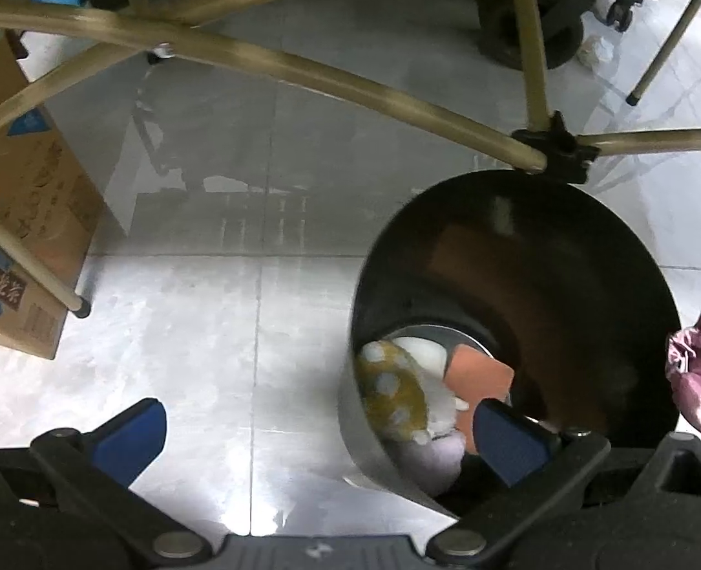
Checking: how far is the surface at column 426, row 334 from my camera right now? Tell me briefly.
Looks like 50.3 cm.

Does the surface at column 382, row 74 lie farther from the camera than the surface at column 230, row 451? Yes or no?
yes

I need to know which of the surface at column 634, row 299 and the surface at column 283, row 150 is farther from the camera. Answer in a sentence.
The surface at column 283, row 150 is further away.

Checking: how far is the surface at column 391, row 184 from my camera right now? Tell me briefly.
Close to 61.0 cm.

Find the depth of the surface at column 660, row 215. Tell me briefly.
63.5 cm.

How far is the surface at column 382, row 74 from the surface at column 426, row 334? Answer in a sentence.
It comes to 41.6 cm.

how far is the surface at column 283, row 150 from the surface at column 391, row 184 in real life
Tell me briefly.
Straight line: 15.0 cm.

